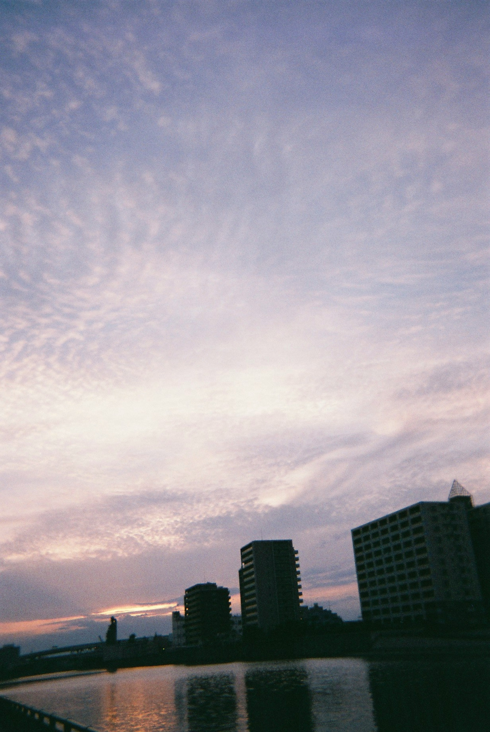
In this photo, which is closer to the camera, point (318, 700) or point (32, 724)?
point (32, 724)

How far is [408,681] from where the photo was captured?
5838 centimetres

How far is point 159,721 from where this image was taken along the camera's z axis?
52812 millimetres

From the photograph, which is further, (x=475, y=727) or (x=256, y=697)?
(x=256, y=697)

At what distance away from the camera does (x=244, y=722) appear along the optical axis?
43062 mm

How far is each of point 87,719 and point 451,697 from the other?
4273cm

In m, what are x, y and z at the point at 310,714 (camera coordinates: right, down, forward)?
(5.42, 28.62, 44.03)

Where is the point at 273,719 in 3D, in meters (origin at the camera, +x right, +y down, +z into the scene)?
(2.30, 28.71, 43.50)

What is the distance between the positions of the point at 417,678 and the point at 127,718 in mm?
32608

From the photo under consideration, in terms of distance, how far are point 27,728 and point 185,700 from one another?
157 ft

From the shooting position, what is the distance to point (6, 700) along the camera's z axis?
4612 centimetres

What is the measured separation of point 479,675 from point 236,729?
102 ft

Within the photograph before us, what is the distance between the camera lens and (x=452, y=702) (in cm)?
4081

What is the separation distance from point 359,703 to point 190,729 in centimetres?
1492

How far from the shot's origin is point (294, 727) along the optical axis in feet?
125

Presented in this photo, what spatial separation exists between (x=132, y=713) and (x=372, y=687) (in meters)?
29.6

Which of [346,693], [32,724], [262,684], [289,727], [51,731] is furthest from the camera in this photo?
[262,684]

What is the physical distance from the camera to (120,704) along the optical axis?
79500 millimetres

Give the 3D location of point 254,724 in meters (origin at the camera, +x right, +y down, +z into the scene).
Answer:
(0.77, 27.74, 41.44)

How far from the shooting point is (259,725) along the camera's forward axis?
40.8 m

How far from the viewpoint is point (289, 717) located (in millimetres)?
43406

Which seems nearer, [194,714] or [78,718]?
[194,714]

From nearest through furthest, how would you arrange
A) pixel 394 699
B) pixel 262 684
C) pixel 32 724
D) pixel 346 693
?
pixel 32 724 → pixel 394 699 → pixel 346 693 → pixel 262 684
